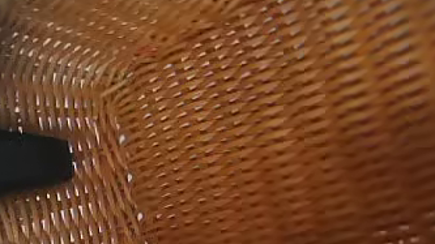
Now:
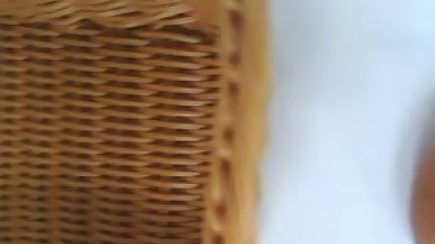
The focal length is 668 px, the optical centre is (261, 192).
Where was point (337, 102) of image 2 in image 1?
out of view
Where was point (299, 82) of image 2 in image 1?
out of view
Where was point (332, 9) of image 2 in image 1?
out of view
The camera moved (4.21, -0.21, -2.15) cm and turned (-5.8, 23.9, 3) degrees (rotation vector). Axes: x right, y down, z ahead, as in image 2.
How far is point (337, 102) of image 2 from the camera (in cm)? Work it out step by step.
Same point in image 1: out of view, so can't triangulate
Estimated depth ≈ 27.3 cm
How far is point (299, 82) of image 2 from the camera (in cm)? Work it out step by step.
Same point in image 1: out of view, so can't triangulate
Estimated depth ≈ 27.5 cm
